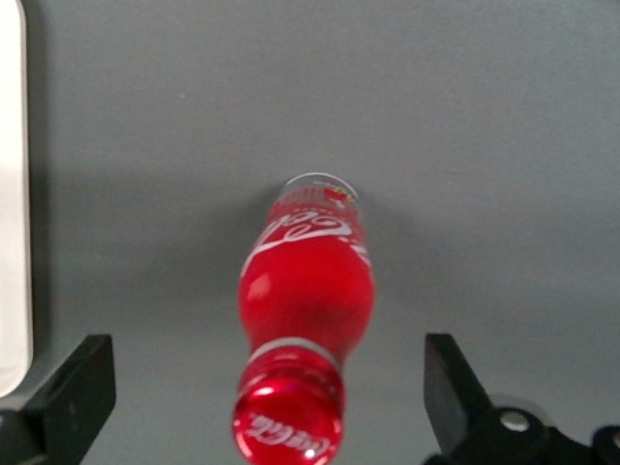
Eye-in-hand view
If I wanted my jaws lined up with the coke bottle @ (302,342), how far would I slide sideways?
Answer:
0.011 meters right
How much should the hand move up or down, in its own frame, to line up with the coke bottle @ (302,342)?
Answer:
0.005 meters up
